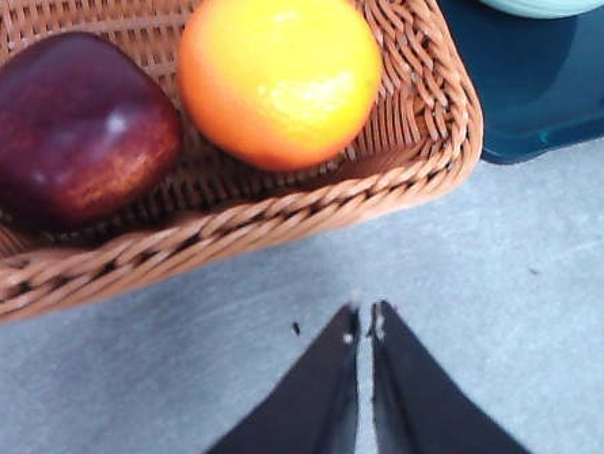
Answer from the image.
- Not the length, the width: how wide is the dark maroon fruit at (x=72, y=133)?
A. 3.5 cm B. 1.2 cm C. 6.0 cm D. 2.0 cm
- C. 6.0 cm
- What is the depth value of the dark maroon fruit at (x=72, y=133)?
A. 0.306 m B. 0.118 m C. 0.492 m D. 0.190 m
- D. 0.190 m
